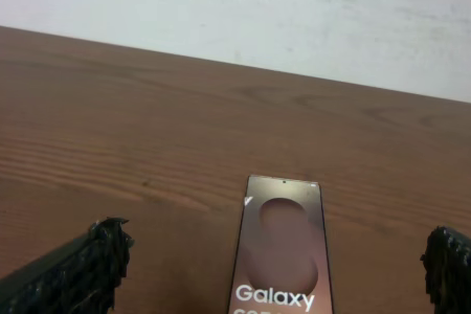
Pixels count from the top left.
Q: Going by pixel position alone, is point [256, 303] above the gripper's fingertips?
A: no
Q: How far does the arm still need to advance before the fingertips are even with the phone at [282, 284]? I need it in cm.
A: 10.9 cm
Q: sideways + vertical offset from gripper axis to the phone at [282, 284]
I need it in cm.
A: right: 0.4 cm; down: 15.1 cm
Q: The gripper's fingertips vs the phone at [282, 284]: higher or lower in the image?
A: higher
